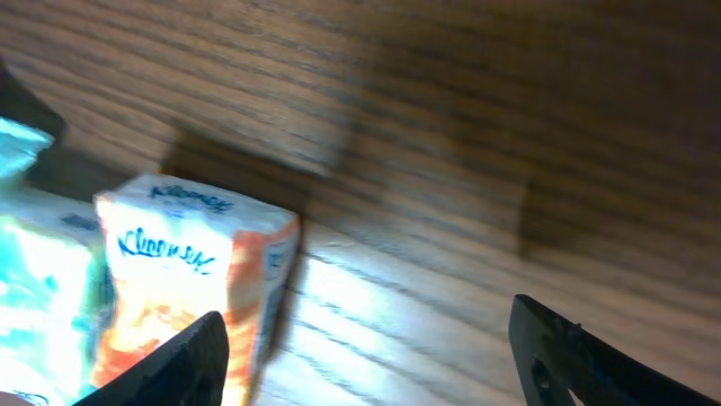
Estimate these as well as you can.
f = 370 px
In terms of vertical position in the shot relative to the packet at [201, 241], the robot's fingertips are further down.
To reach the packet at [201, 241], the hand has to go left.
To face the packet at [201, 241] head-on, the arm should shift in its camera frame up.
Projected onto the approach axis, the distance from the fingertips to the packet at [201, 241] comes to 0.4 inches.
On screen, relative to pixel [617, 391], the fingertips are higher.
